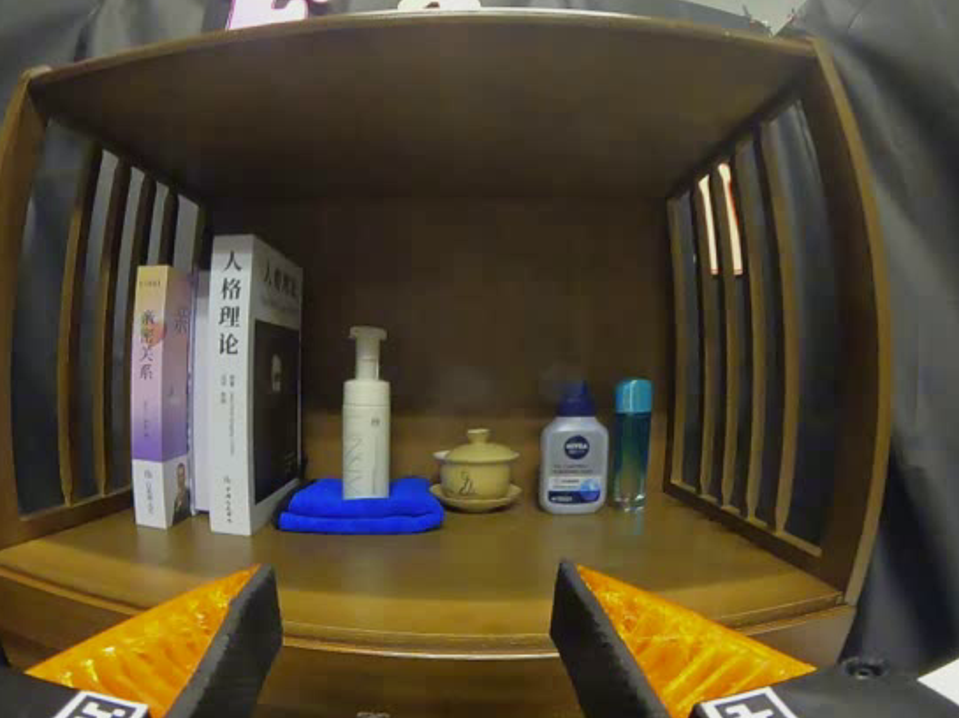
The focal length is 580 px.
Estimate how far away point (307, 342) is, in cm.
61.5
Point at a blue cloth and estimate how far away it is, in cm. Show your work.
Pixel: (407, 511)
Edges: (287, 505), (439, 505)
Size in the image = 439 - 287 = 152 px
Real size ~ 12.2 cm
Depth = focal length * real size / size in the image = 580 * 12.2 / 152 = 46.6 cm
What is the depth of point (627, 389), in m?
0.500
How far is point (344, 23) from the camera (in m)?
0.290
